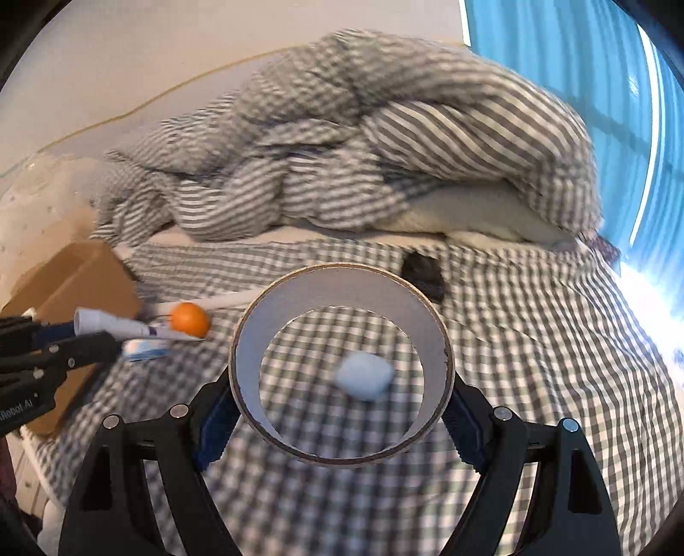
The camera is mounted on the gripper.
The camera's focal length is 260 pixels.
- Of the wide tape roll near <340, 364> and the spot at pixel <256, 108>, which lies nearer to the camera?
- the wide tape roll near <340, 364>
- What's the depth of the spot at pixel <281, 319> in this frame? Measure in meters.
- around 0.121m
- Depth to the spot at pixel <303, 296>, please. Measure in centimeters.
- around 12.0cm
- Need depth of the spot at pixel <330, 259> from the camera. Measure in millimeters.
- around 393mm
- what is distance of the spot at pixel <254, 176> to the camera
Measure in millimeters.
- around 429mm
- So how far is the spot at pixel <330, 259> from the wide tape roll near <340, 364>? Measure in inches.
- around 7.1in
